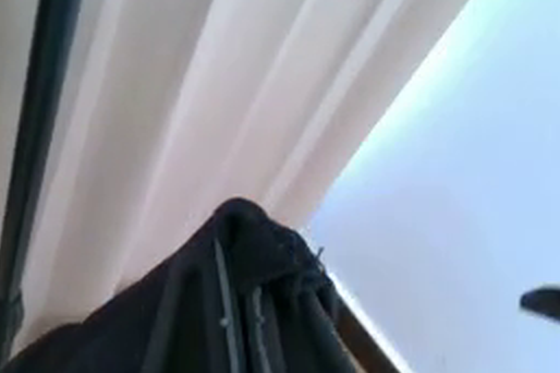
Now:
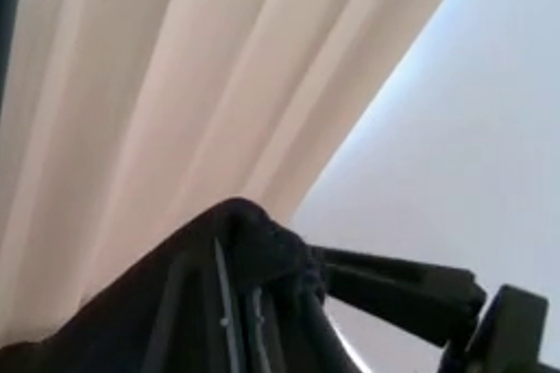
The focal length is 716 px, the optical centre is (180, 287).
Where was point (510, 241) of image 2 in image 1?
[546, 240]
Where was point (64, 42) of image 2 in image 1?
[105, 36]
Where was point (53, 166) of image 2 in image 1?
[89, 159]
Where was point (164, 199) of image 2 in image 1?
[197, 192]
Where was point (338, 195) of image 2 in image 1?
[364, 186]
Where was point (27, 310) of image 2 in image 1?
[58, 301]
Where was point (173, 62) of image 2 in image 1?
[212, 56]
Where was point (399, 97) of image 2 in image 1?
[436, 92]
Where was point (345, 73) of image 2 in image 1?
[382, 67]
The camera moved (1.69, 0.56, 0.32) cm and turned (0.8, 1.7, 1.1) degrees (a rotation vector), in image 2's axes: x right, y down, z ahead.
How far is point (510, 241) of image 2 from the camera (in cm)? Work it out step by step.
Same point in image 1: (546, 240)
Lens distortion: small
Corrected for the turn = (546, 240) rotated by (-0.8, -1.7, -1.1) degrees = (518, 244)
Disparity in x = 518 − 510 = 8 px, too small to triangulate
Estimated depth ≈ 122.4 cm
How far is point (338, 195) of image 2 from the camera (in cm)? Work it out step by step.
Same point in image 1: (364, 186)
Lens distortion: small
Corrected for the turn = (364, 186) rotated by (-0.8, -1.7, -1.1) degrees = (339, 194)
Disparity in x = 339 − 338 = 1 px, too small to triangulate
Estimated depth ≈ 148.5 cm
